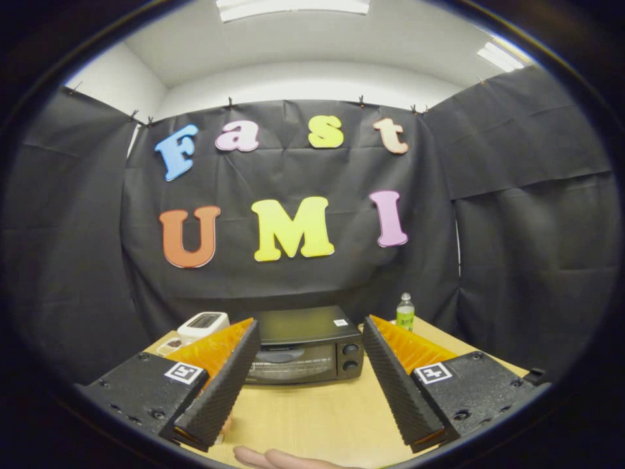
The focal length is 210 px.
how far away is point column 234, row 367 from point column 408, row 328
(in cm) Round it.

roughly 63 cm

Tell me the distance from the viewpoint to point column 355, row 162. (in cm) Round it.

Roughly 101 cm.

Next, the distance between point column 248, row 307 and point column 355, row 162. (in cm) Round it.

approx 94 cm

what's the real distance point column 439, row 156 to point column 232, row 281
(in cm) Round it.

Roughly 137 cm in a straight line.

Estimate depth: point column 248, row 307. (in cm) Round it.

Looks like 79 cm.

